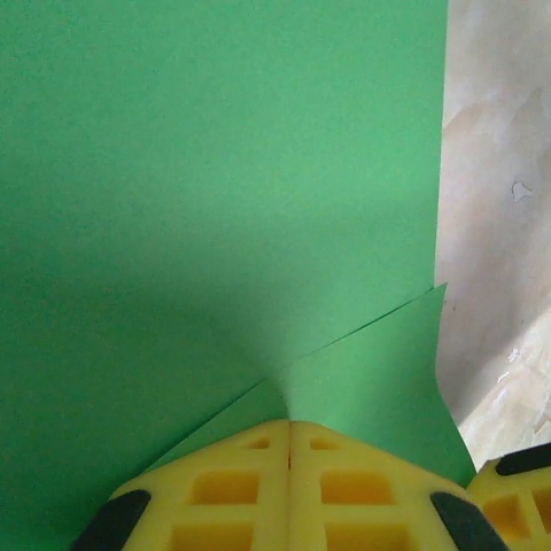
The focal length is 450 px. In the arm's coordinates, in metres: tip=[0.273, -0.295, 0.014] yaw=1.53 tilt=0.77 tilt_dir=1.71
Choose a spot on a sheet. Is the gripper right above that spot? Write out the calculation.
Sheet: pixel (178, 207)
Where the gripper would land: (285, 441)
Offset right in the picture: about -0.021 m
Offset up in the picture: about 0.051 m
Picture right, in the arm's axes = (cos(yaw), sin(yaw)) = (cos(1.53), sin(1.53)) = (0.041, 0.999)
Picture up, in the arm's axes = (-sin(yaw), cos(yaw)) = (-0.999, 0.041)
Move = offset right * picture right + offset up * picture up = -0.021 * (0.041, 0.999) + 0.051 * (-0.999, 0.041) = (-0.052, -0.019) m
Target = tip + move = (0.273, -0.295) + (-0.052, -0.019) = (0.221, -0.314) m
Length of the move = sqrt((-0.052)^2 + (-0.019)^2) = 0.055 m
Lined up (within 0.02 m)? 0.055 >= 0.02, so no
